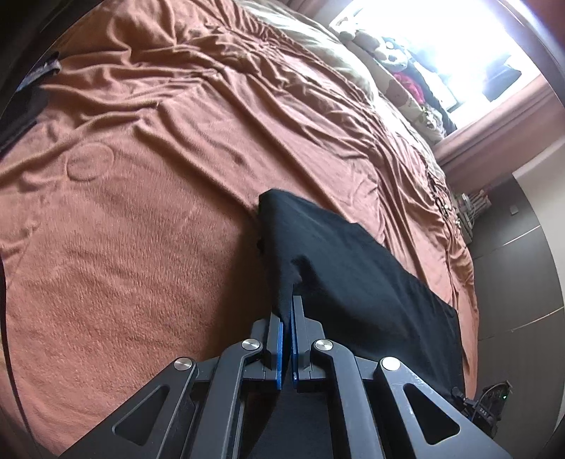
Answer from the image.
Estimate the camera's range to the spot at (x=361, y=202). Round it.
about 14 in
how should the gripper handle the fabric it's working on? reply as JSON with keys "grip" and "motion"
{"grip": "pinch firmly near an edge without snagging the sheet below", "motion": "lift slowly and keep the cloth from bunching up"}
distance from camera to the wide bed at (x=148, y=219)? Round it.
about 6 in
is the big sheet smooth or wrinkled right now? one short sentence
The sheet is wrinkled, with lots of creases across it.
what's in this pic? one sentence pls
A black gripper is at a dark piece of cloth lying on a bed with a rumpled brownish-pink sheet, with some clutter near a bright area in the background.
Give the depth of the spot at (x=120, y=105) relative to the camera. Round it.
about 6 in
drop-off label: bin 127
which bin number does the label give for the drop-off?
bin 127
